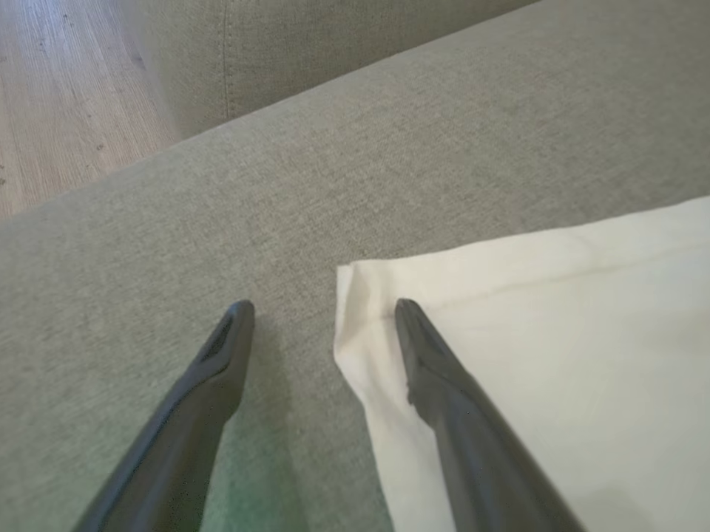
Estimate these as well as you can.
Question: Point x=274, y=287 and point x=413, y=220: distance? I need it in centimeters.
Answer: 5.3 cm

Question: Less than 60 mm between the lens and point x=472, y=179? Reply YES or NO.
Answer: NO

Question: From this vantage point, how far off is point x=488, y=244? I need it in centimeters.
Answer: 12.5 cm

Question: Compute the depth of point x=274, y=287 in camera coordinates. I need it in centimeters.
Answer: 11.6 cm

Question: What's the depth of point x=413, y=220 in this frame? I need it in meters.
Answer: 0.129 m

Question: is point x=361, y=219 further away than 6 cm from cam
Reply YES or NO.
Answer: YES

